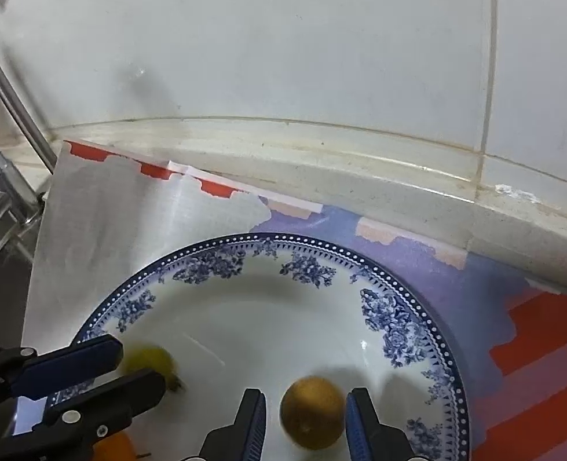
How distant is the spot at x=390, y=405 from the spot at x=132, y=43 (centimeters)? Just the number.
27.2

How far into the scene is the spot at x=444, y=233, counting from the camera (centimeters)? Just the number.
17.1

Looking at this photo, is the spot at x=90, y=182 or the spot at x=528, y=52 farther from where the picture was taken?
spot at x=90, y=182

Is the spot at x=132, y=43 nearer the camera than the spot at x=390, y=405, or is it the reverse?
spot at x=390, y=405

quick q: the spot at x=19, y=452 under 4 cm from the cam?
No.

